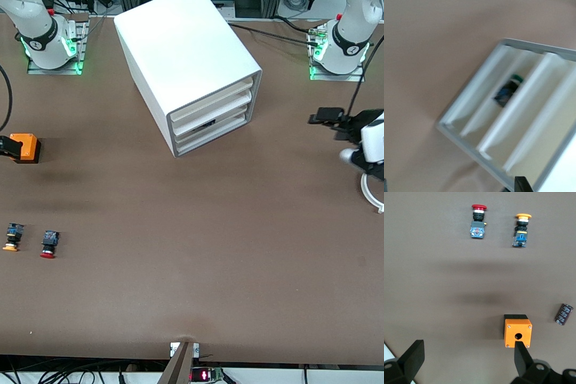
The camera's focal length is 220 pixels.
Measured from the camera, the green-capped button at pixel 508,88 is 49.2 cm away.
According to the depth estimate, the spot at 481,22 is 50.9 cm from the camera.
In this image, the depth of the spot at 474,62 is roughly 53.7 cm.
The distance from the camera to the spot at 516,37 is 59.6 cm.
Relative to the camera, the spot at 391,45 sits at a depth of 39.6 cm.
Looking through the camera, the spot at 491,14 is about 51.7 cm away.
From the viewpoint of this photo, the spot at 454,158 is 61.8 cm away.
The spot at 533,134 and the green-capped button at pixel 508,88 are 12.4 cm apart.
